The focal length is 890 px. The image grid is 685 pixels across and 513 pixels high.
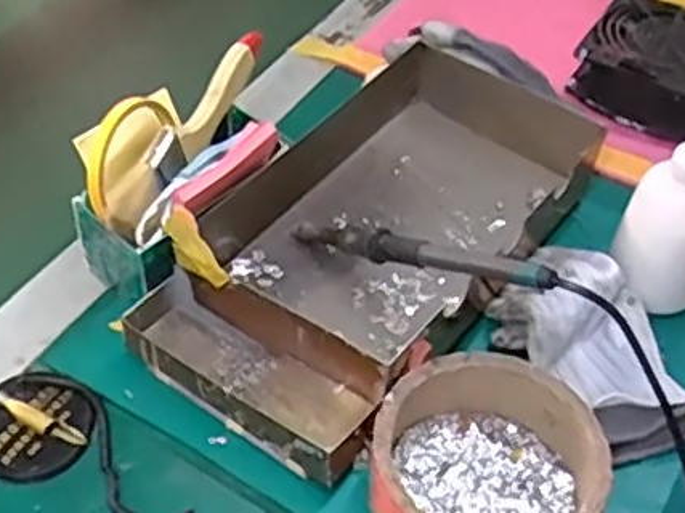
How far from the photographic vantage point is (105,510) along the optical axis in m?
0.499

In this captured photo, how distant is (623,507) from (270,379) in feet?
0.710

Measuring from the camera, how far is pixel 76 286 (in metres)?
0.598

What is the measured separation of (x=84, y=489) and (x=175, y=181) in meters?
0.189

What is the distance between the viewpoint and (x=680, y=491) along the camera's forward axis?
1.680 ft

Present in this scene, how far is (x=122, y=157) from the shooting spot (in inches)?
22.97

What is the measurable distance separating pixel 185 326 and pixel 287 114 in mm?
223

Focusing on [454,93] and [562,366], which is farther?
[454,93]

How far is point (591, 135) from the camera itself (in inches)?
25.46

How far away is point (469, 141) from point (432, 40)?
0.277 ft

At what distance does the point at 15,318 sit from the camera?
582mm

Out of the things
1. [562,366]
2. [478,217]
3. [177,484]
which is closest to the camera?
[177,484]

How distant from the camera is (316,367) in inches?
20.76

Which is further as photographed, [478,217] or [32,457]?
[478,217]

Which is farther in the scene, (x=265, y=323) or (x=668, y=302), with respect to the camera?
(x=668, y=302)

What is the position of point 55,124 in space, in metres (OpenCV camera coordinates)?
(-0.222, -0.102, 0.690)

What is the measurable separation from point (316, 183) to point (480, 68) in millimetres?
151

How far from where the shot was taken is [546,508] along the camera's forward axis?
0.500m

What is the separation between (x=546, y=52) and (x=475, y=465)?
399 mm

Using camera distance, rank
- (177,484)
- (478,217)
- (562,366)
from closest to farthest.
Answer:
1. (177,484)
2. (562,366)
3. (478,217)

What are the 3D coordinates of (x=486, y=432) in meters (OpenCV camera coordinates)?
(0.086, 0.105, 0.537)

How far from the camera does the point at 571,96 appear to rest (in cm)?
74.6

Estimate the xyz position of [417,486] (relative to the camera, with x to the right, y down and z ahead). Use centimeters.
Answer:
(4.3, 13.0, 50.7)
